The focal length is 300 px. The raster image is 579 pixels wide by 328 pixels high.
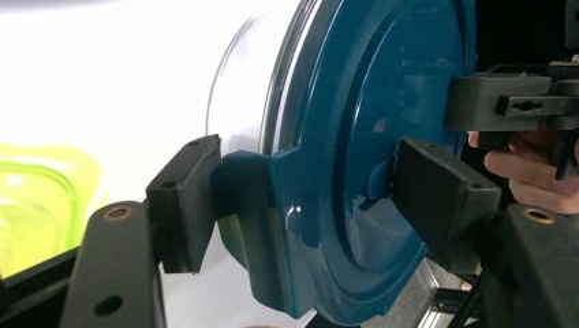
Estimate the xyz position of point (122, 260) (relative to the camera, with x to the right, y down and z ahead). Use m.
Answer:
(-0.032, 0.019, 0.056)

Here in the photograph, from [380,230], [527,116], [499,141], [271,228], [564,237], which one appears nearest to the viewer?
[564,237]

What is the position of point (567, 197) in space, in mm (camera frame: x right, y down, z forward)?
(168, 20, 176)

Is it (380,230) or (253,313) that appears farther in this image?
(253,313)

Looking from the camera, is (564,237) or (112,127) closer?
(564,237)

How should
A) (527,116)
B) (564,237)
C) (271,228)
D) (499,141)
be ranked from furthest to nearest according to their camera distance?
1. (499,141)
2. (527,116)
3. (271,228)
4. (564,237)

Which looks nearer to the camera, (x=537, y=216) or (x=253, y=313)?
(x=537, y=216)

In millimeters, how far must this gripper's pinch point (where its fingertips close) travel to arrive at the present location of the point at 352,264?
35

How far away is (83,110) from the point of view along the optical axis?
16.6 centimetres

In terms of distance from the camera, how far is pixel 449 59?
15.5 centimetres

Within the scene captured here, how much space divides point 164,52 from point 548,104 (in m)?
0.229

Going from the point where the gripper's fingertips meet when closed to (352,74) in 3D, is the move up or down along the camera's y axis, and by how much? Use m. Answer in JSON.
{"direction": "up", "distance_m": 0.034}

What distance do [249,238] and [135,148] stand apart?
12.1cm

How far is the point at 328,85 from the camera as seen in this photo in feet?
0.277

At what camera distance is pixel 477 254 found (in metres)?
0.077

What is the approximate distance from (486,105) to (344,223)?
117 mm

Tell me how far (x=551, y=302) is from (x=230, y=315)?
17.5 cm

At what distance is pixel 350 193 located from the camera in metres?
0.098

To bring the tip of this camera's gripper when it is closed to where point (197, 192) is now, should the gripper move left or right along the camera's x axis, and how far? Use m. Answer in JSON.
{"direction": "left", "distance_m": 0.036}

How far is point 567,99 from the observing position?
0.149m

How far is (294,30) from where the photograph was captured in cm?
8.6

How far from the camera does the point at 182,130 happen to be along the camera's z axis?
0.641 feet

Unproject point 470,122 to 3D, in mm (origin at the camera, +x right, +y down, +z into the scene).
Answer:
(98, -22, 159)

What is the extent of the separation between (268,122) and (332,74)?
0.076ft

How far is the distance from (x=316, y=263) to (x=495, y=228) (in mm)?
49

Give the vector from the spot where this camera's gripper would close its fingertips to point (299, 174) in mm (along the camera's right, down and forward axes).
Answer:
(-7, -4, -30)

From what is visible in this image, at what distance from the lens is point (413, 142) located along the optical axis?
100 millimetres
